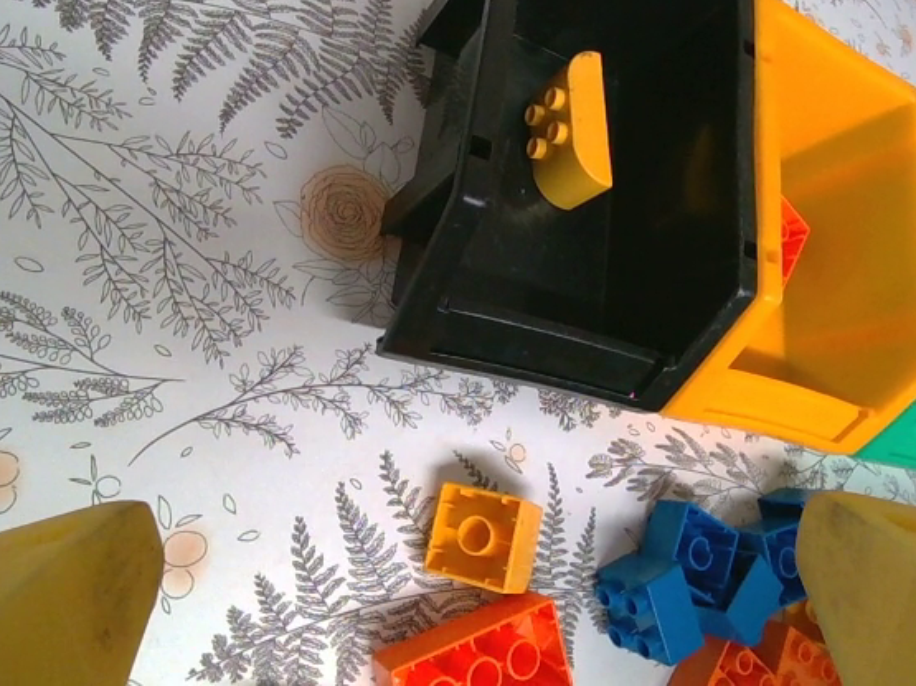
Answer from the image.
If you stood in front of the camera, facing it, which way, left or right, would you turn your head to look straight at the black bin @ (601, 299)? Left.
Does the orange bin @ (829, 355) fall inside the right half of the frame? Yes.
